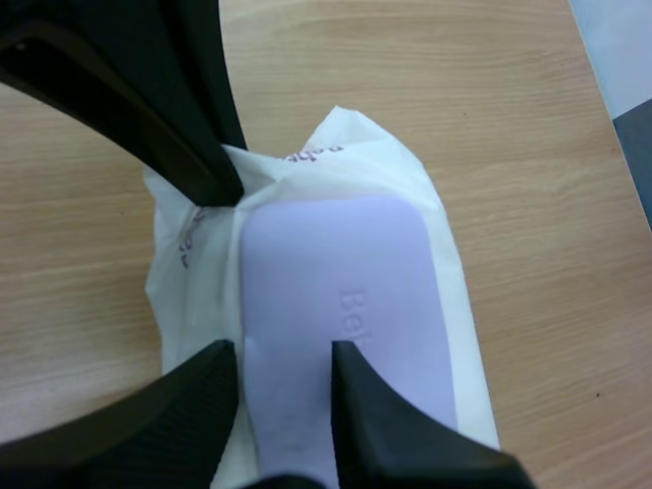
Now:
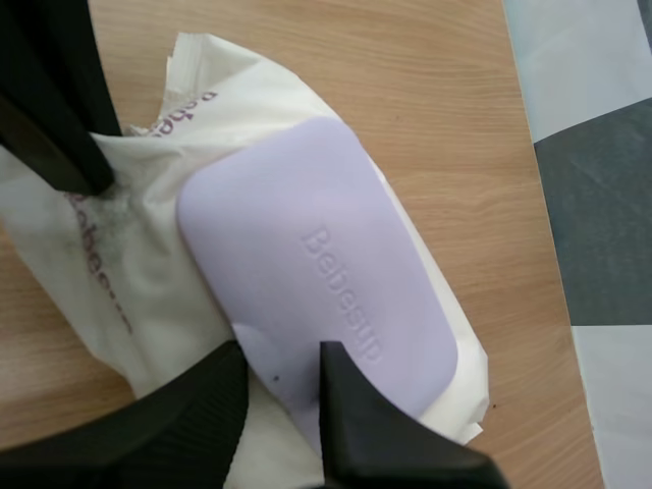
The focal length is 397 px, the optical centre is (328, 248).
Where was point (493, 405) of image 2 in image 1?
[596, 394]
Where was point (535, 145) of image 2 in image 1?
[614, 121]
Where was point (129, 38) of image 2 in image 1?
hidden
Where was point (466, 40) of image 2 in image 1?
[526, 27]
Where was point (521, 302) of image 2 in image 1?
[616, 285]
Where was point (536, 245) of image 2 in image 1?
[626, 224]
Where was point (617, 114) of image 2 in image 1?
out of view
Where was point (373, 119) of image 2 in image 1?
[441, 119]
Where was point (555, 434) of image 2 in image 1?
out of view
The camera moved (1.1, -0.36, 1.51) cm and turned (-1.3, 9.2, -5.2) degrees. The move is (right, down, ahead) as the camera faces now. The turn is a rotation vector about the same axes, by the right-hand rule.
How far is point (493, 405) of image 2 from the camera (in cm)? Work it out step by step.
In image 1: (596, 394)
Lens distortion: small
Corrected for the turn = (596, 394) rotated by (1.3, -9.2, 5.2) degrees = (498, 391)
Disparity in y = 391 − 405 = -14 px
Pixels from centre = 391 − 248 = 143 px
Depth = (focal length × move down − pixels from centre × move ahead) ÷ disparity = (397 × (-0.36) − 143 × 1.51) ÷ (-14) = (-142.92 − 215.93) ÷ (-14) = -358.85 ÷ (-14) = 25.6 cm
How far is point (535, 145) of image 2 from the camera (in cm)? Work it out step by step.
In image 1: (614, 121)
Lens distortion: small
Corrected for the turn = (614, 121) rotated by (1.3, -9.2, 5.2) degrees = (537, 145)
Disparity in x = 537 − 535 = 2 px, too small to triangulate
Estimated depth ≈ 32.1 cm
